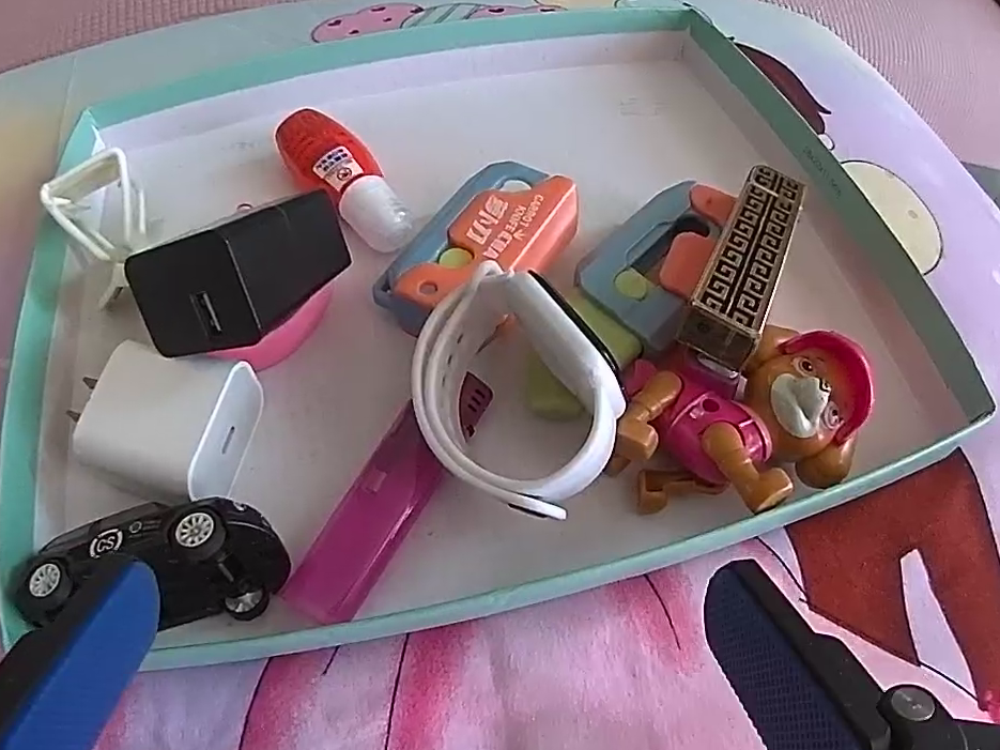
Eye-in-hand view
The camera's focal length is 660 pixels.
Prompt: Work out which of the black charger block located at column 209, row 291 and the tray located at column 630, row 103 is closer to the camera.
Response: the black charger block

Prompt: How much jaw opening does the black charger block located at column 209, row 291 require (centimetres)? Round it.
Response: about 3 centimetres

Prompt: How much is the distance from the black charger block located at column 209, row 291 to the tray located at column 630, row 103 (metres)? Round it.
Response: about 0.21 metres

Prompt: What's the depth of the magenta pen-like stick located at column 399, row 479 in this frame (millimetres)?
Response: about 174 millimetres

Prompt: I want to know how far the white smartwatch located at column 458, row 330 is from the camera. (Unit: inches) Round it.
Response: about 7 inches

